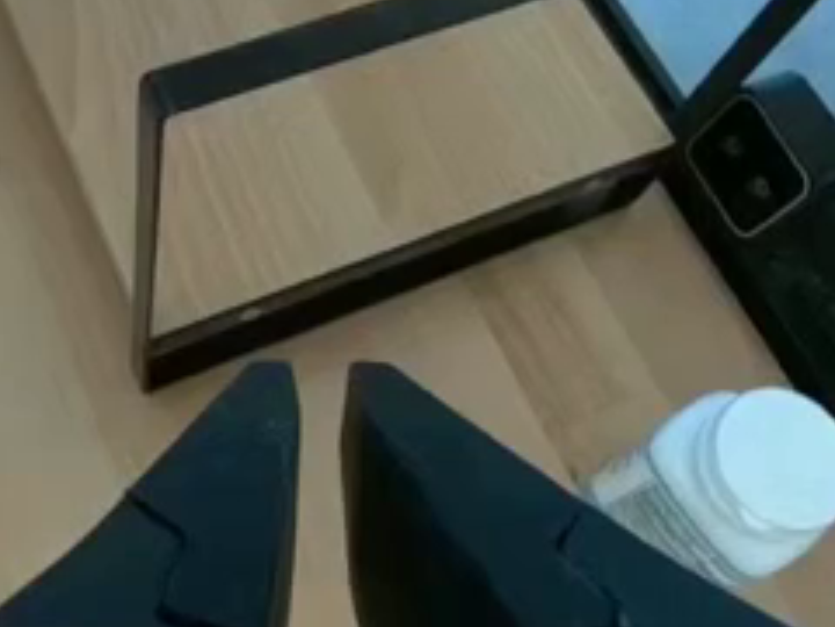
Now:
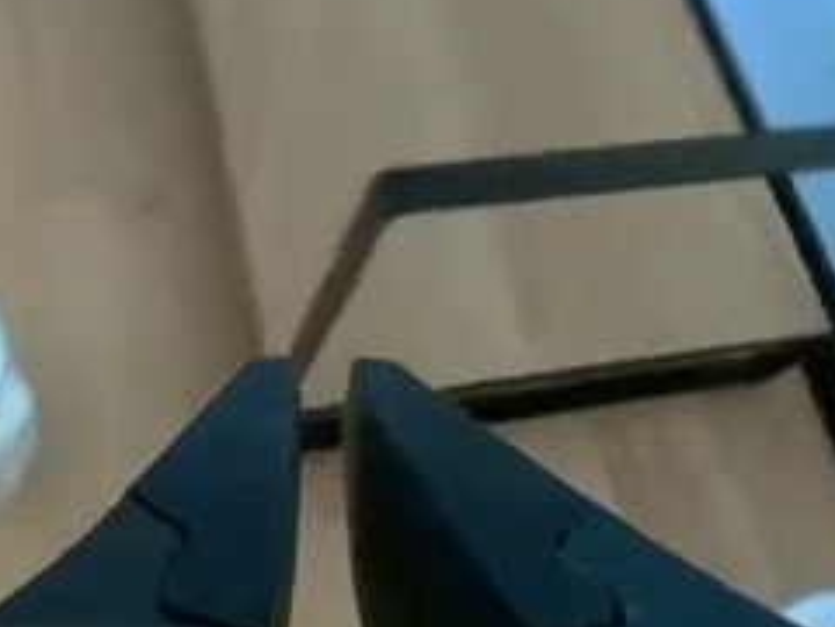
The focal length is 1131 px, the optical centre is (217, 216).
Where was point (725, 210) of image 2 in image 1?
[548, 32]
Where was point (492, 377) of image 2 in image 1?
[362, 257]
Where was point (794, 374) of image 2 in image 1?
[654, 191]
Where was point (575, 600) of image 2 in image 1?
on the gripper
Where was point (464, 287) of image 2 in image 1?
[307, 176]
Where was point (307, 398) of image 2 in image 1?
[157, 324]
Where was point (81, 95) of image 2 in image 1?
out of view
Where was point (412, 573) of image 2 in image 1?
on the gripper
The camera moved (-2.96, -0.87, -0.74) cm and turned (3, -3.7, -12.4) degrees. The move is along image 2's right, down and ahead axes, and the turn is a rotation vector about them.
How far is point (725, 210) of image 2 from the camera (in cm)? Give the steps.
Same point in image 1: (548, 32)
Lens distortion: small
Without the rotation = (548, 32) rotated by (-3, 3.7, 12.4) degrees = (653, 173)
Disparity in x = 653 - 725 = -72 px
Pixels from centre = 653 - 217 = 436 px
Depth = (focal length · move right - pixels from centre · move ahead) / disparity = (1131 · (-2.96) - 436 · (-0.74)) / (-72) = (-3347.76 - (-322.64)) / (-72) = -3025.12 / (-72) = 42.0 cm
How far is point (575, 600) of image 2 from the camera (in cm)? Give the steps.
Same point in image 1: it moves with the camera, so can't triangulate
Depth by eye ≈ 6.2 cm
